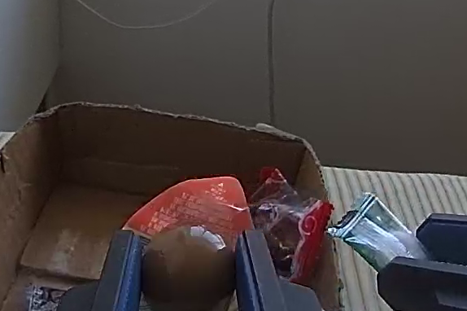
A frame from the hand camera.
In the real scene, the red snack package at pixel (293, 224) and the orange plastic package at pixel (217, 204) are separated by 110 mm, point to point.
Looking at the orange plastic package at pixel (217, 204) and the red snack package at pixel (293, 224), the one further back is the red snack package.
